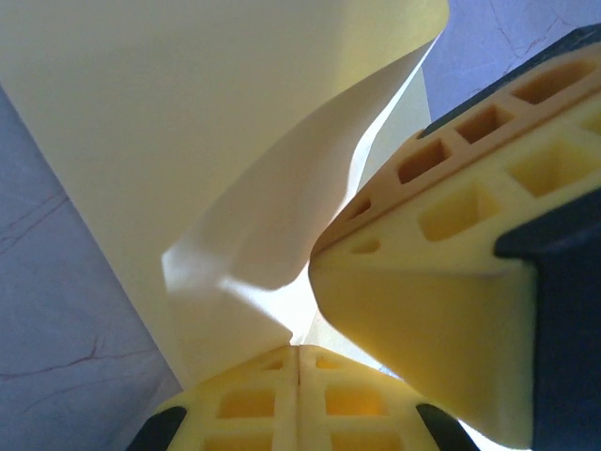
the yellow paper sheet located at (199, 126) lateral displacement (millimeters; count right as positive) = -19
